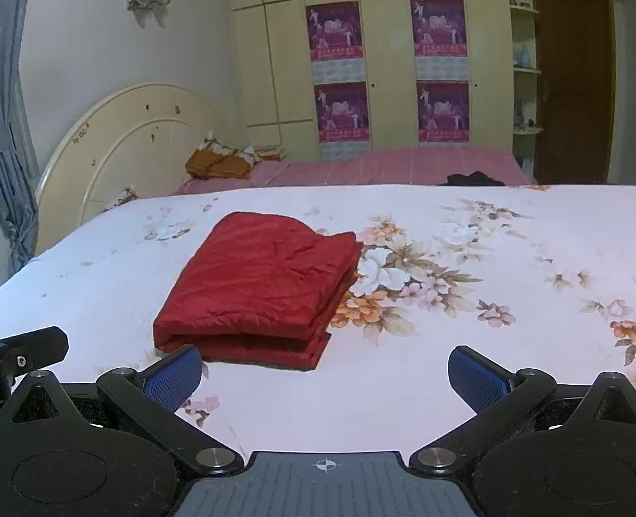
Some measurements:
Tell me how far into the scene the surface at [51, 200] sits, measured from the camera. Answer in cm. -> The surface at [51, 200] appears at a camera distance of 114.1 centimetres.
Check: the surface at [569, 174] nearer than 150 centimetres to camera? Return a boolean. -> False
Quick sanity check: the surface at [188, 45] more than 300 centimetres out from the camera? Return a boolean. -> False
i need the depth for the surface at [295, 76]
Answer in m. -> The estimated depth of the surface at [295, 76] from the camera is 2.589 metres.
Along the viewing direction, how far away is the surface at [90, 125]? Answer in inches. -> From where the picture was taken, the surface at [90, 125] is about 51.3 inches away.
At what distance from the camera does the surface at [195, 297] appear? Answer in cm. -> Seen from the camera, the surface at [195, 297] lies at a depth of 46.4 centimetres.
